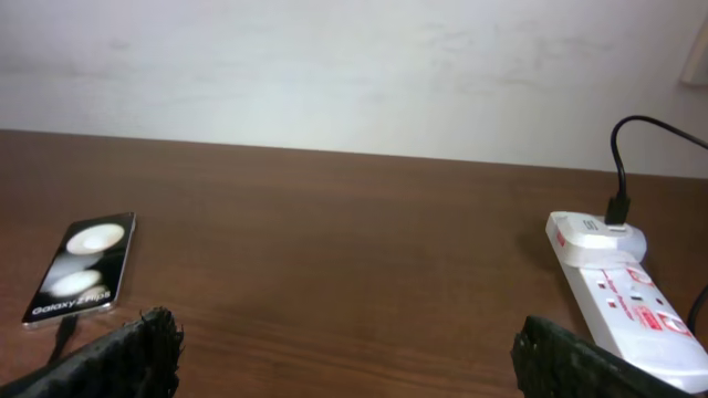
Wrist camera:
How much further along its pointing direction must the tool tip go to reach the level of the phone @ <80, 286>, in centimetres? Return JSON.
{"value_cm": 19.7}
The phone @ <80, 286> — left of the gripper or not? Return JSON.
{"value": true}
